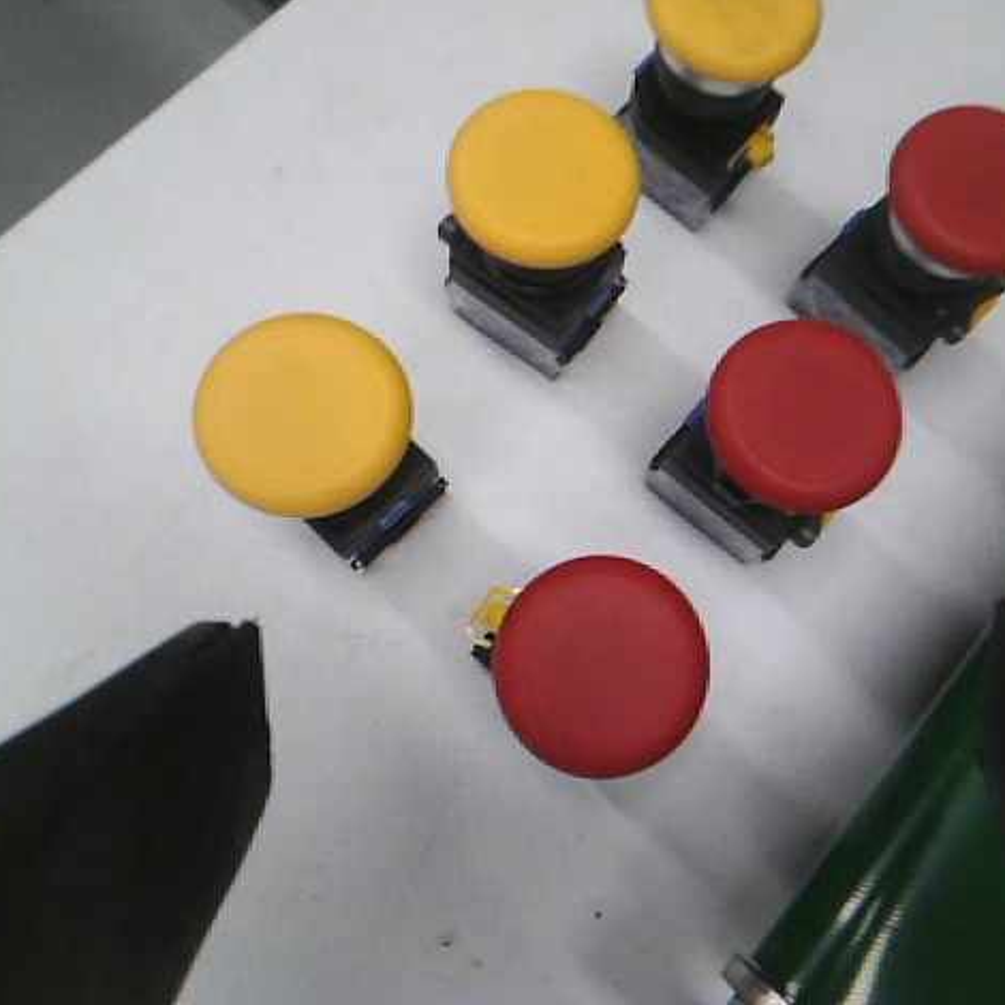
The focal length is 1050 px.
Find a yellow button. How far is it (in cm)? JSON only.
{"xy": [304, 400], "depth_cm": 19.1}
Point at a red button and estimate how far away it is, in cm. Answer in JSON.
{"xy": [802, 405], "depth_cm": 20.2}
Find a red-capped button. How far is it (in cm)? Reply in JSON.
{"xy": [597, 657], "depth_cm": 18.6}
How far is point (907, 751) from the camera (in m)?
0.202
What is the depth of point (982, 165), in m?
0.221
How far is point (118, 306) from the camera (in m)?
0.268
